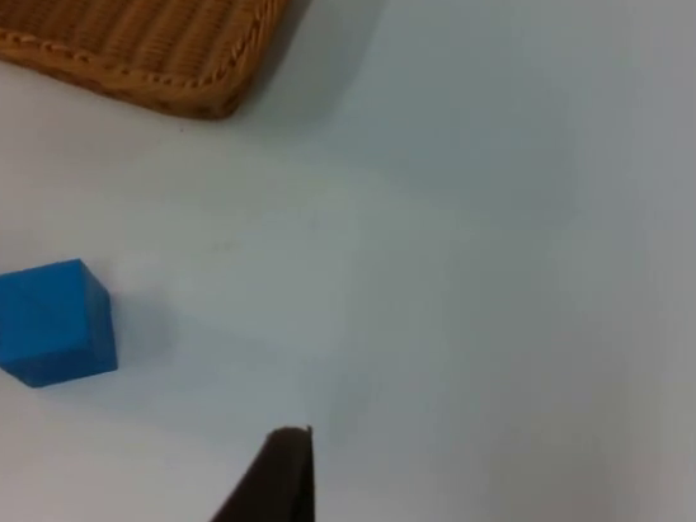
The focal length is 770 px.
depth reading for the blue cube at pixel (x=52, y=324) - 402 millimeters.
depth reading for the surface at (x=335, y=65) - 525 millimeters.
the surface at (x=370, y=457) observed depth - 415 millimeters.
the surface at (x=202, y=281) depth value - 462 millimeters.
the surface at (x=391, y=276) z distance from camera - 460 millimeters.
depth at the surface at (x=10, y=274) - 415 millimeters.
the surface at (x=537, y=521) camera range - 399 millimeters.
